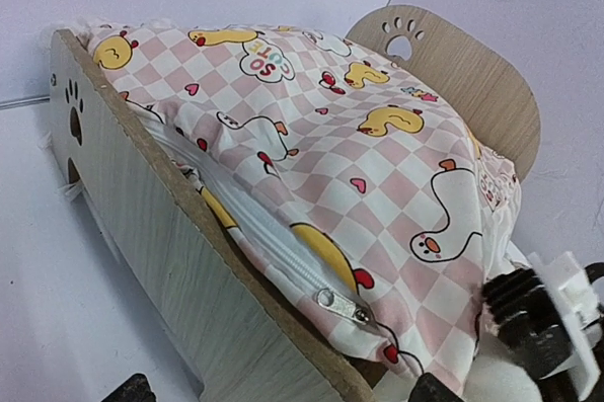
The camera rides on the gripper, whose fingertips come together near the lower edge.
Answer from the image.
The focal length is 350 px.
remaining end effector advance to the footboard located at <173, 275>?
8.0 centimetres
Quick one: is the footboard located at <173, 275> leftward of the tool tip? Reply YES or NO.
YES
